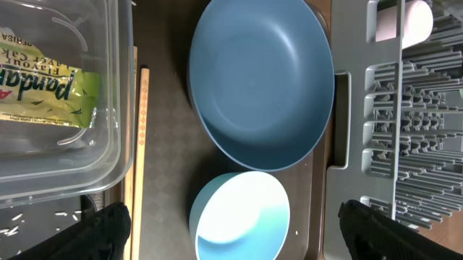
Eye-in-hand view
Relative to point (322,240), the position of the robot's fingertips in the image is higher.
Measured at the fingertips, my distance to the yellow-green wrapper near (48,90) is 158 millimeters.
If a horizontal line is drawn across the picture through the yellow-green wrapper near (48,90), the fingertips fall below it.
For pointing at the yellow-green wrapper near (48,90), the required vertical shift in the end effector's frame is up.
